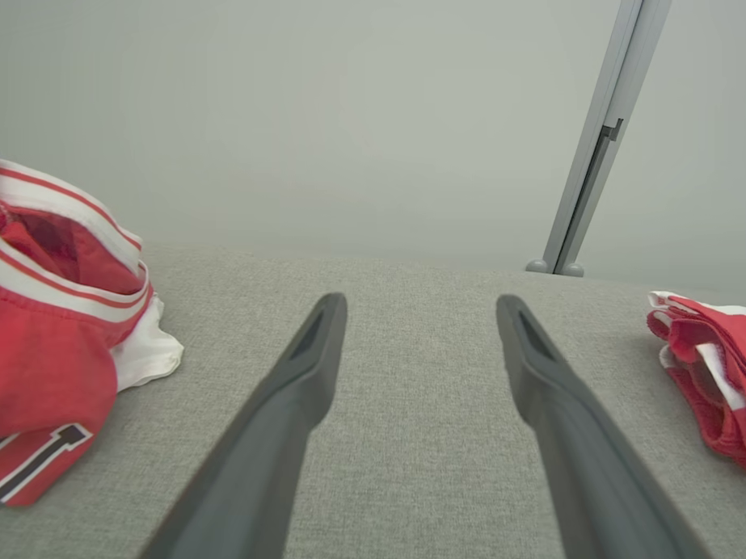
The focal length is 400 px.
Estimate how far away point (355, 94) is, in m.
0.594
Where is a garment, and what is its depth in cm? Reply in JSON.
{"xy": [37, 300], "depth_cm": 17.3}
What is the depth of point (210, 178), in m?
0.659
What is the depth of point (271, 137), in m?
0.626
